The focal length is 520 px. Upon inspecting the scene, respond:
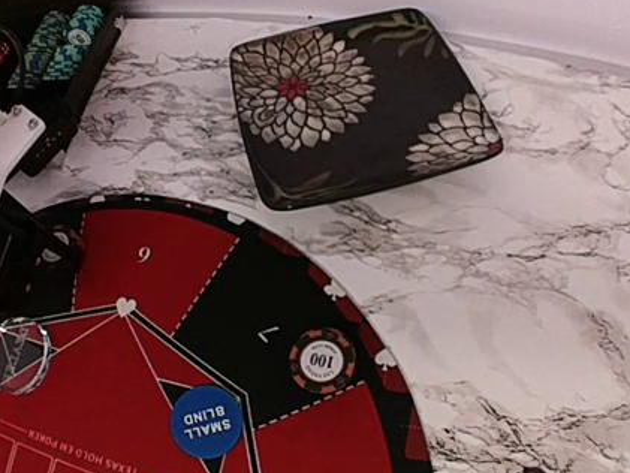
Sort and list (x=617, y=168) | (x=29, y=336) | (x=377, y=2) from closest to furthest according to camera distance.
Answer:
(x=29, y=336) < (x=617, y=168) < (x=377, y=2)

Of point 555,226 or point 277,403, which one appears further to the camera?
point 555,226

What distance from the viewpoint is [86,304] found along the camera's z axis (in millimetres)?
366

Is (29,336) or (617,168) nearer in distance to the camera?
(29,336)

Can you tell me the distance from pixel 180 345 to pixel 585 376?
279 mm

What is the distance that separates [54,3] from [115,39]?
0.10 metres

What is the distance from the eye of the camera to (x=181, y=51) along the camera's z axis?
49.9 cm

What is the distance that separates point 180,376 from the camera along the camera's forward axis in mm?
334

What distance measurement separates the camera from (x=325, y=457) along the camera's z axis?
11.83 inches

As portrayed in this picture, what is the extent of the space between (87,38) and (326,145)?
297 mm

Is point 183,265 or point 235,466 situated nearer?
point 235,466

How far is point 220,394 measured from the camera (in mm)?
323

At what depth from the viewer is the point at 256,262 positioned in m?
0.37

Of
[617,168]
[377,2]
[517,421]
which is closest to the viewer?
[517,421]

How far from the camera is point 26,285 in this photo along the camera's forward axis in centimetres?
31.9

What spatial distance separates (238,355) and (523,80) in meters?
0.35

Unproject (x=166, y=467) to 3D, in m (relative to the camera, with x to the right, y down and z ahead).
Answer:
(-0.098, 0.149, 0.304)

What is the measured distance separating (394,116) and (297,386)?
231 millimetres

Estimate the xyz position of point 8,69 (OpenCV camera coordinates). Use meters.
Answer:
(-0.362, -0.195, 0.514)

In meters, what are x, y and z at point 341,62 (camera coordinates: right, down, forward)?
(0.023, -0.159, 0.453)

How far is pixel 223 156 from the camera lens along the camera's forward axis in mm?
424

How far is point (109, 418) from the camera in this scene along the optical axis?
12.69 inches

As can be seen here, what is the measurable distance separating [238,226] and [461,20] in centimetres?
31.0
